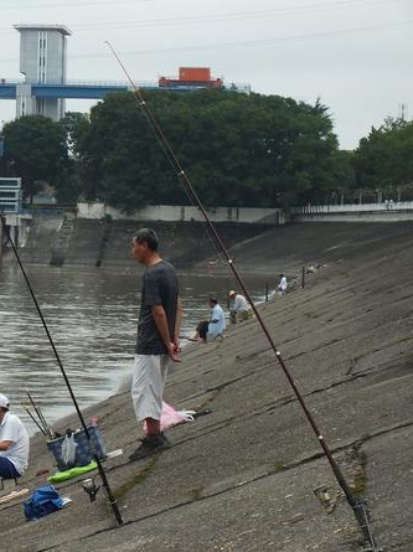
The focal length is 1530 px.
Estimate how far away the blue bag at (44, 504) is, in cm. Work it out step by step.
Edges: (23, 512), (61, 496)
Actual span ≈ 29.6 cm
Apparent span = √((61 - 23)² + (512 - 496)²) = 41 px
Depth = focal length × actual span / apparent span = 1530 × 29.6 / 41 = 1104.6 cm
